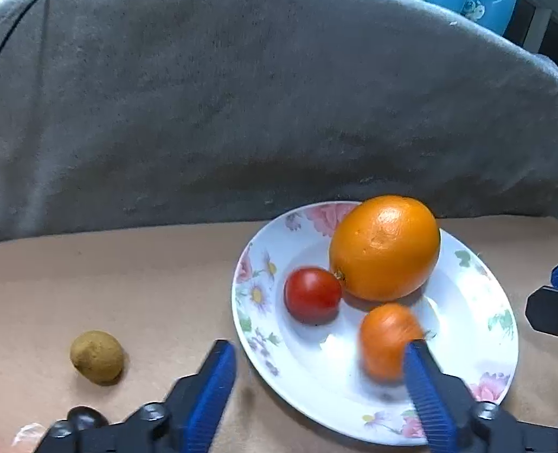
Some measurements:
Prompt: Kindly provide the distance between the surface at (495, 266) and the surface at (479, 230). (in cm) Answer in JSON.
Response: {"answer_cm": 6}

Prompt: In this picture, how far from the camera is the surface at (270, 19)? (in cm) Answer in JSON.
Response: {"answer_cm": 17}

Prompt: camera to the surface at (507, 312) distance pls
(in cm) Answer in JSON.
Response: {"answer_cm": 18}

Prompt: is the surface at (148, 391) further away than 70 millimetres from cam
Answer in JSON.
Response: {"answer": true}

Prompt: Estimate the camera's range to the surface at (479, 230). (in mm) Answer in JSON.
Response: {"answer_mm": 298}

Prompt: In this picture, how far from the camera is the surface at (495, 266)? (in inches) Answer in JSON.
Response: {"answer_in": 10}

